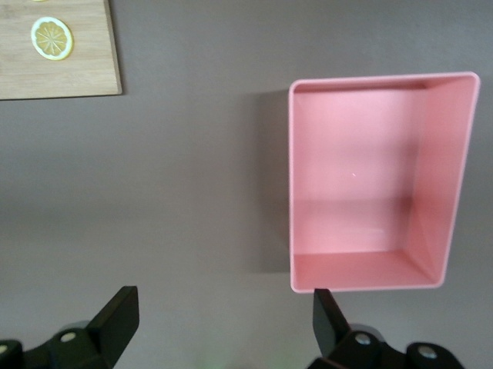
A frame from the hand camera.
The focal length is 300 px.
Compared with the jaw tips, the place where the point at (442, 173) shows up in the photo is higher.
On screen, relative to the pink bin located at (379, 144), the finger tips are lower.
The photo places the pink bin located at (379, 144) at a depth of 19.6 inches.
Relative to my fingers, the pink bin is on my right.
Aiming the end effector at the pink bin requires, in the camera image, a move up.
